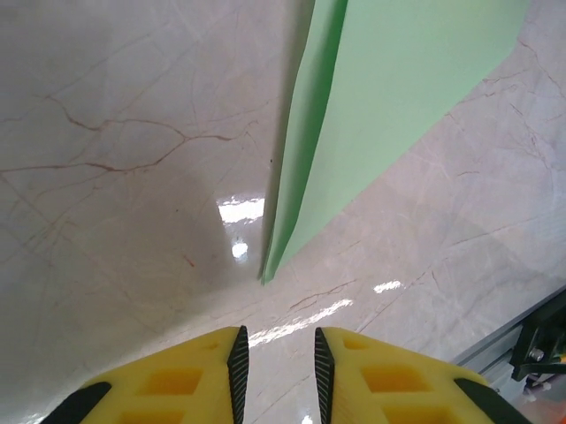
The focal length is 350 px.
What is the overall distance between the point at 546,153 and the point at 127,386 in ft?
0.793

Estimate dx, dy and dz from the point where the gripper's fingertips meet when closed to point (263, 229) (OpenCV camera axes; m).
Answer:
(-0.005, -0.030, 0.013)

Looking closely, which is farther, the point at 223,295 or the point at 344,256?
the point at 344,256

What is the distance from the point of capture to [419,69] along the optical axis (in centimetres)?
11.9

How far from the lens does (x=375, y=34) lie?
0.104 m

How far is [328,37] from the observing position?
9.5 cm

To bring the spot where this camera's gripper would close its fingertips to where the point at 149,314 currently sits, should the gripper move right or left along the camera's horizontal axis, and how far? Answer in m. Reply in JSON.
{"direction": "left", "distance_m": 0.036}

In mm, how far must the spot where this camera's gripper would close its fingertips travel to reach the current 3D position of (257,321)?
26

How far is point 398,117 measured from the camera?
0.399ft

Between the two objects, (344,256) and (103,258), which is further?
(344,256)

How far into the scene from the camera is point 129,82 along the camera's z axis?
0.238 ft

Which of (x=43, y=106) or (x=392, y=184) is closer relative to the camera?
(x=43, y=106)

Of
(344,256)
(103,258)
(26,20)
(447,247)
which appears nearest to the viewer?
(26,20)

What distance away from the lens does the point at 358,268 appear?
0.139 meters

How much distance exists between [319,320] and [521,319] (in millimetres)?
246

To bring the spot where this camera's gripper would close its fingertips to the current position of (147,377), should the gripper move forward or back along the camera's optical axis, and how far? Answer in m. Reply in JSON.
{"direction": "back", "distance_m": 0.027}

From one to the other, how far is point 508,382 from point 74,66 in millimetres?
420

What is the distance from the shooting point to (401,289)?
162 mm

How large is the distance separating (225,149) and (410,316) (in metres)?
0.138

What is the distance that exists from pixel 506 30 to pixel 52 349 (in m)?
0.191

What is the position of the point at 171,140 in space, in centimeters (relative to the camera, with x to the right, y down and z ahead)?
(-2.5, -1.7, 8.1)

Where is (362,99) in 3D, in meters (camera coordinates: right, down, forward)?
(0.027, -0.036, 0.110)

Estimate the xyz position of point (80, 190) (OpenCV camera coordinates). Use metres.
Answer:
(-0.043, -0.005, 0.074)

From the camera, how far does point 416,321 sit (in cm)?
18.2

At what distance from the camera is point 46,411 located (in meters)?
0.087

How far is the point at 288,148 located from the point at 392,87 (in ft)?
0.146

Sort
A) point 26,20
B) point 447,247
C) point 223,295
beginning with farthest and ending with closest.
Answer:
point 447,247
point 223,295
point 26,20
